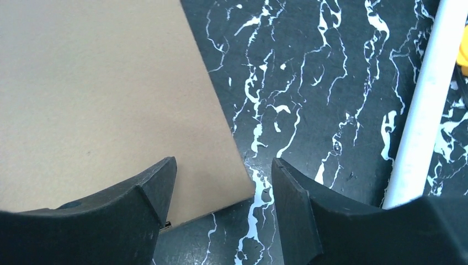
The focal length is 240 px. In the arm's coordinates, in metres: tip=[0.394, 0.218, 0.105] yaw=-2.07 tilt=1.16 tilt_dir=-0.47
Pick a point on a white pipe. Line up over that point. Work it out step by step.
White pipe: pixel (407, 183)
Where the gripper would land: (224, 168)
Gap right in the picture: about 0.153 m
Gap up in the picture: about -0.009 m
Picture right, in the arm's axes = (cos(yaw), sin(yaw)) = (cos(-2.07), sin(-2.07)) = (-0.479, -0.878)
Picture up, in the arm's axes = (-sin(yaw), cos(yaw)) = (0.878, -0.479)
Move = gap right * picture right + gap up * picture up = 0.153 * (-0.479, -0.878) + (-0.009) * (0.878, -0.479) = (-0.081, -0.130) m
Goal = tip + move = (0.394, 0.218) + (-0.081, -0.130) = (0.313, 0.088) m
Distance to move = sqrt((-0.081)^2 + (-0.130)^2) = 0.153 m
Lined up before moving (within 0.02 m)? 0.153 >= 0.02, so no
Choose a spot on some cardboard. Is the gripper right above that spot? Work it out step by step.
Cardboard: pixel (109, 103)
Where the gripper would land: (224, 168)
Gap right in the picture: about -0.090 m
Gap up in the picture: about 0.051 m
Picture right, in the arm's axes = (cos(yaw), sin(yaw)) = (cos(-2.07), sin(-2.07)) = (-0.479, -0.878)
Picture up, in the arm's axes = (-sin(yaw), cos(yaw)) = (0.878, -0.479)
Move = gap right * picture right + gap up * picture up = -0.090 * (-0.479, -0.878) + 0.051 * (0.878, -0.479) = (0.088, 0.055) m
Goal = tip + move = (0.394, 0.218) + (0.088, 0.055) = (0.482, 0.273) m
Distance to move = sqrt(0.088^2 + 0.055^2) = 0.104 m
Lined up (within 0.02 m)? 0.104 >= 0.02, so no
